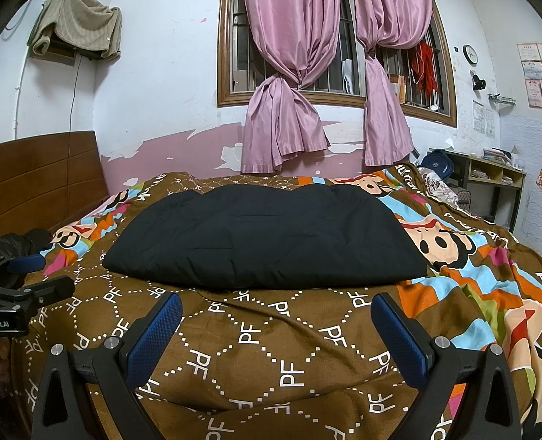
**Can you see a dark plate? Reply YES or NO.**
NO

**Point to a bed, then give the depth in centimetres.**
(280, 345), 22.9 cm

